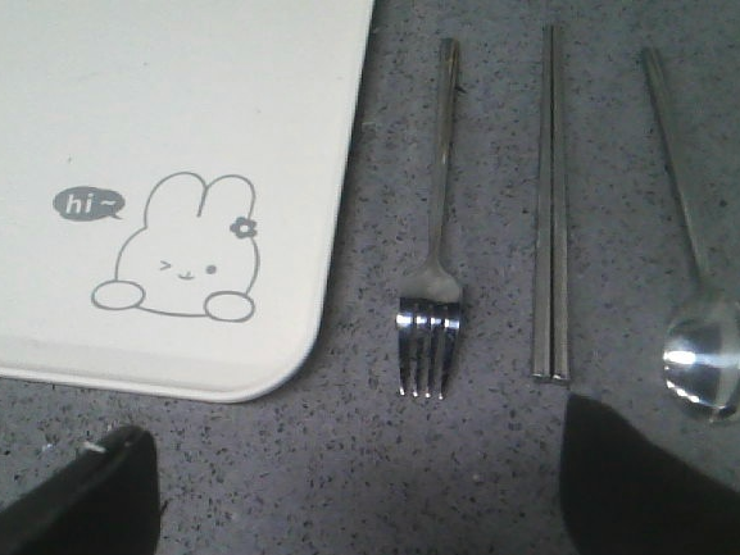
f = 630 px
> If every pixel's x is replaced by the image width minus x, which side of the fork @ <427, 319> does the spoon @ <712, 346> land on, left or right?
left
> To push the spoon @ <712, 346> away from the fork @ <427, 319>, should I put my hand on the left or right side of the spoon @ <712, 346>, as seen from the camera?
left
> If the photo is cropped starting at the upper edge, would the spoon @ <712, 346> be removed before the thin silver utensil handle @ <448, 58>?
no
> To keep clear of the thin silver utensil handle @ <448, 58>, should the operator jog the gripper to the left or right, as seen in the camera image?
left
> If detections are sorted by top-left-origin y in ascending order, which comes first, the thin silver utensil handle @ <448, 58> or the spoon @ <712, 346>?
the thin silver utensil handle
